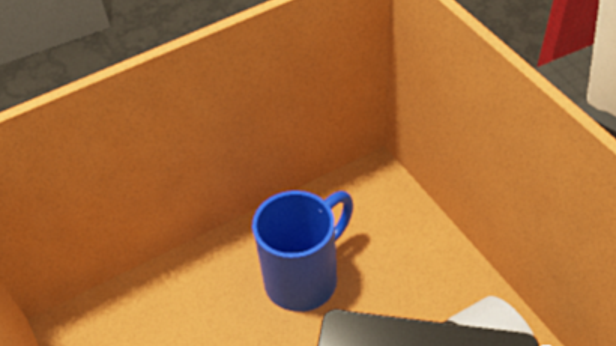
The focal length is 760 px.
Between pixel [335, 343] and the mug at pixel [295, 233], the distance is 15.9 centimetres.
Between pixel [436, 50] and pixel [368, 121], the distance is 14.3 centimetres.
Between pixel [445, 202] and pixel [451, 306], the distance is 10.4 centimetres.
Between pixel [334, 253] and pixel [125, 125], the distance is 19.8 centimetres.
